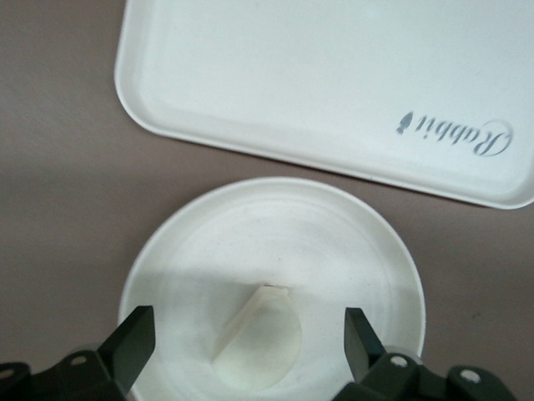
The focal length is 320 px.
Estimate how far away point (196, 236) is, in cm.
20.9
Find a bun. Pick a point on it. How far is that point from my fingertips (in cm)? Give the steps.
Where the fingertips would meet: pixel (249, 326), depth ≈ 16.4 cm
Bun: pixel (259, 342), depth ≈ 20.8 cm
Forward = object depth − fingertip depth = 20.8 − 16.4 = 4.4 cm
Right of the fingertips ≈ 0.4 cm
Down from the fingertips ≈ 2.7 cm
Total distance = √(forward² + right² + down²) = √(4.4² + 0.4² + 2.7²) = 5.2 cm
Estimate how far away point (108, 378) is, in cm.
9.4
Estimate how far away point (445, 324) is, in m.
0.238
